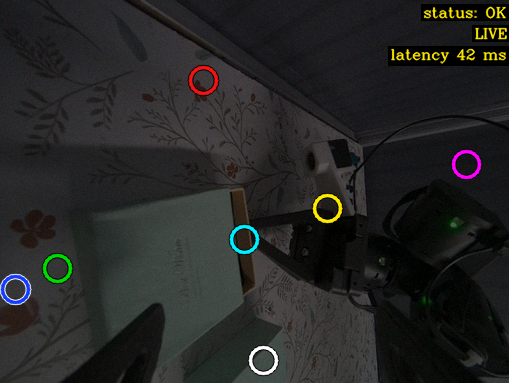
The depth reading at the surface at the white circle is 19.5 cm.
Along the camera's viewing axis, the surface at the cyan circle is 18.8 cm out.
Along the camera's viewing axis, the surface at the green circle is 12.5 cm out.
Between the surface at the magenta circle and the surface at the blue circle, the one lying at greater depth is the surface at the magenta circle.
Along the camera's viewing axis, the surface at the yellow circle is 23.3 cm out.
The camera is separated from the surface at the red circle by 20.8 cm.
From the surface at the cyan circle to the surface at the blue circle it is 13.3 cm.
